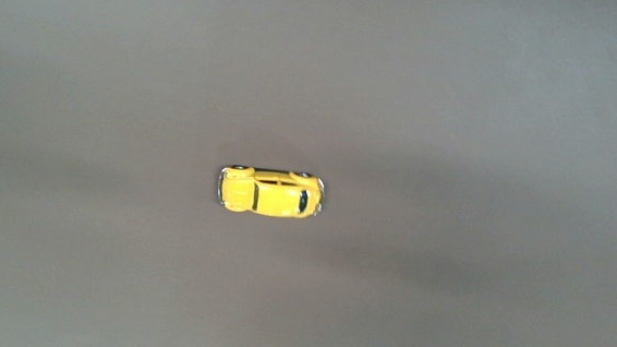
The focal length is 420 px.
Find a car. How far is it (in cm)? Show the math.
Position in the image: (270, 191)
Opposite edges: (219, 186), (322, 199)
Size in the image = √((322 − 219)² + (199 − 186)²) = 104 px
Real size ≈ 11.1 cm
Depth = focal length × real size / size in the image = 420 × 11.1 / 104 = 44.8 cm
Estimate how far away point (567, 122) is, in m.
0.437
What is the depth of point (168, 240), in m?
0.489
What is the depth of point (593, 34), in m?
0.407
